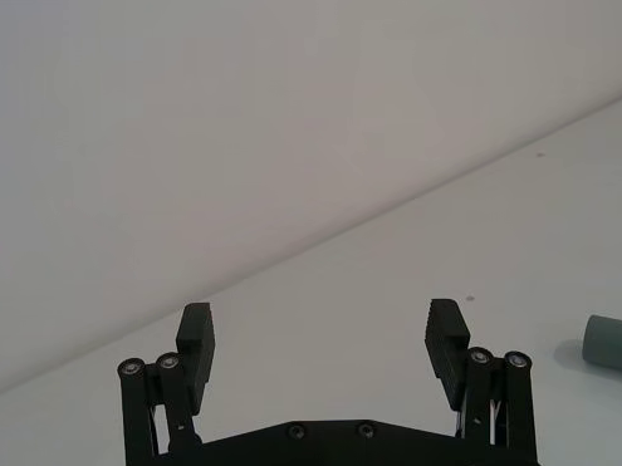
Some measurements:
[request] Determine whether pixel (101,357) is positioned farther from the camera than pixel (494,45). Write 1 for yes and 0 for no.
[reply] 0
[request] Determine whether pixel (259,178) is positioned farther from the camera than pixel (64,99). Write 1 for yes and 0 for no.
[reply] 1
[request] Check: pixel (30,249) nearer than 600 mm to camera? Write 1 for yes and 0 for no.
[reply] 1
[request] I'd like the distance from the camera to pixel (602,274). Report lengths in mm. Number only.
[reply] 359
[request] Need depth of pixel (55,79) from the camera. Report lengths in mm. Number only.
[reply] 316
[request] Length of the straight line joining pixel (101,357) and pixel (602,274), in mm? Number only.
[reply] 372
